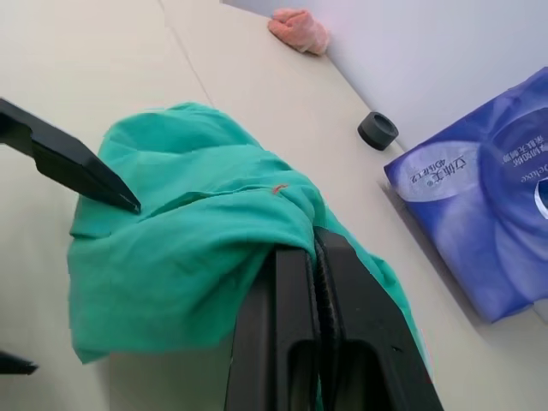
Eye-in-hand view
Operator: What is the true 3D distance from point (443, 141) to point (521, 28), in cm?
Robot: 22.5 centimetres
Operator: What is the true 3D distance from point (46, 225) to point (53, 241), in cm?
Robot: 1.3 centimetres
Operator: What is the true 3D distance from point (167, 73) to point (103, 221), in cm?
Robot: 31.8 centimetres
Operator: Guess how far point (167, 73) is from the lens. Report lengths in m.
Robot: 0.411 metres
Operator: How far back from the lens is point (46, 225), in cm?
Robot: 22.6 centimetres
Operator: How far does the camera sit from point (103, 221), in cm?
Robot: 14.7 centimetres
